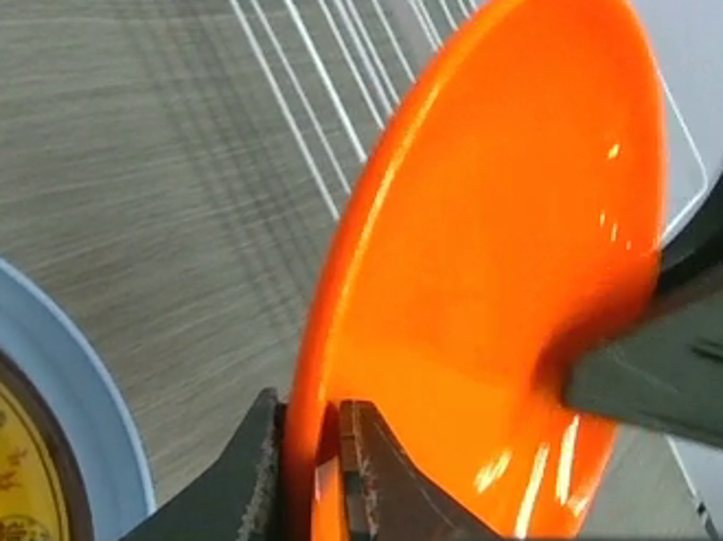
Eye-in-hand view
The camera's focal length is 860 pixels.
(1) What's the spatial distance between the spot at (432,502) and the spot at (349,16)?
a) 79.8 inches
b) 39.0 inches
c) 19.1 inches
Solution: c
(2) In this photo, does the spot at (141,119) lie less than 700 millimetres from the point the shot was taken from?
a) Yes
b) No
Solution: a
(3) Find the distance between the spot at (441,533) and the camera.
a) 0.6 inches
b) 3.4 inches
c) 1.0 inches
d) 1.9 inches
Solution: b
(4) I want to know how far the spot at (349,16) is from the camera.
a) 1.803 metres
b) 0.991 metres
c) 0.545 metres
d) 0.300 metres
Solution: c
